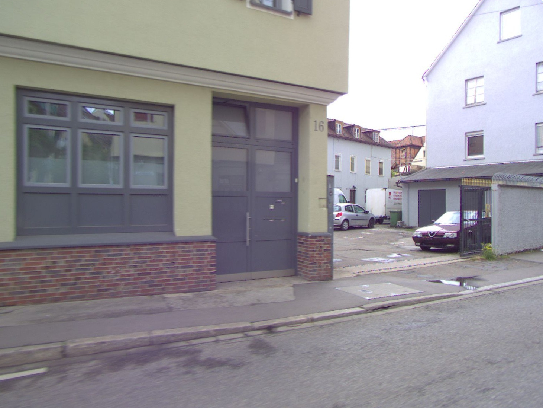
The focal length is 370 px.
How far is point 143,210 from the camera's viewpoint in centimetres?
588

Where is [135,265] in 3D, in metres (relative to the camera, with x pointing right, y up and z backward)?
(-2.11, -0.91, -5.64)

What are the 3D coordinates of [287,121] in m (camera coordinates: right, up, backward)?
(0.32, 1.65, -7.62)

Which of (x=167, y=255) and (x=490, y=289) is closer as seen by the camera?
(x=167, y=255)

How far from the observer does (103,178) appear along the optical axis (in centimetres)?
581

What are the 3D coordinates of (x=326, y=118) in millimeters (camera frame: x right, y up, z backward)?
(1096, 1640, -7379)

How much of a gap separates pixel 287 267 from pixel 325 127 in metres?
2.82

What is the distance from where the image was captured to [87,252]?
5.31m

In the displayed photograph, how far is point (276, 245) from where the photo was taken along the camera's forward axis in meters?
7.27

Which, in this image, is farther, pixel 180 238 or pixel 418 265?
pixel 418 265

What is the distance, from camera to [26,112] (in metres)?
5.14

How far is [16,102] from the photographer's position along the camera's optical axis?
5.06 metres

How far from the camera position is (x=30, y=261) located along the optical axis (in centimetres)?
499

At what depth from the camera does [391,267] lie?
8876mm

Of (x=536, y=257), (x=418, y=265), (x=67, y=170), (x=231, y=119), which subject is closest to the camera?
(x=67, y=170)

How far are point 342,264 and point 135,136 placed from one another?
5647 mm

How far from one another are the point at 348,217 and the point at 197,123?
16.2 meters

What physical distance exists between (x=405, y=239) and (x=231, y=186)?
11.2 m

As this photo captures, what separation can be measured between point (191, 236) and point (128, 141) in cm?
178

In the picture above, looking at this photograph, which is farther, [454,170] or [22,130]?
[454,170]

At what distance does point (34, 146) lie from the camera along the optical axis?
550 cm

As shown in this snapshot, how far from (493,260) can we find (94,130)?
403 inches

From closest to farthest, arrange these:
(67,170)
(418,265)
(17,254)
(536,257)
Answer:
(17,254) < (67,170) < (418,265) < (536,257)
